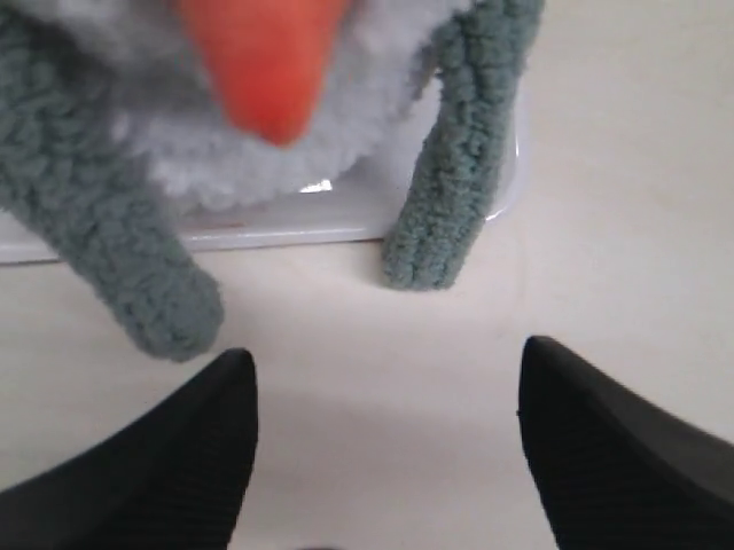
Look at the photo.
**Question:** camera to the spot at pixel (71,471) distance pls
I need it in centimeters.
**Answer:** Maybe 7.1 cm.

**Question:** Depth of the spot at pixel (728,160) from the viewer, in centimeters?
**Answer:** 30.6 cm, roughly.

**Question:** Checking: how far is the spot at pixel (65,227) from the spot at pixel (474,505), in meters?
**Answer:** Somewhere around 0.218 m.

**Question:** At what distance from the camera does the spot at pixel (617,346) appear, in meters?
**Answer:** Roughly 0.284 m.

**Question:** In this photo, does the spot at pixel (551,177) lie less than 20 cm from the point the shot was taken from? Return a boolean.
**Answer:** False

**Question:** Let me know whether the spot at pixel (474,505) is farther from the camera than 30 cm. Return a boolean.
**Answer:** False

